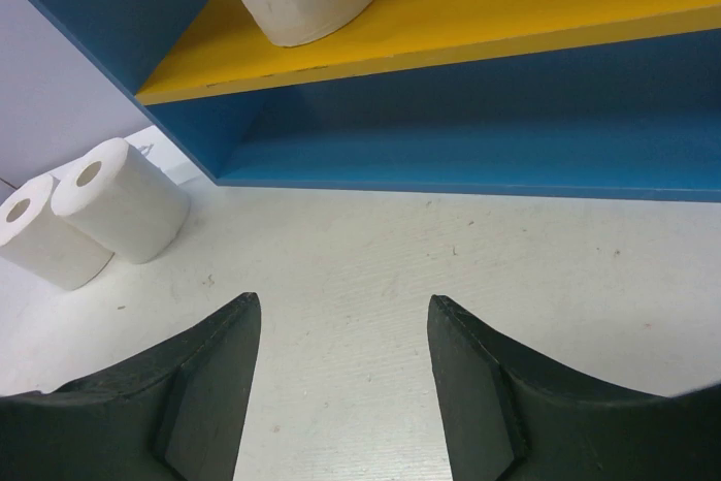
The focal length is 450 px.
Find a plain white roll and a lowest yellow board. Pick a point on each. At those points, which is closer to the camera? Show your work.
Plain white roll: at (119, 200), depth ≈ 47.2 cm
Lowest yellow board: at (407, 33), depth ≈ 28.8 cm
Depths: 28.8 < 47.2
Closer: lowest yellow board
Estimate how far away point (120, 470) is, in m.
0.059
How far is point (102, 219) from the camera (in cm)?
47.4
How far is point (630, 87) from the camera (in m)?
0.354
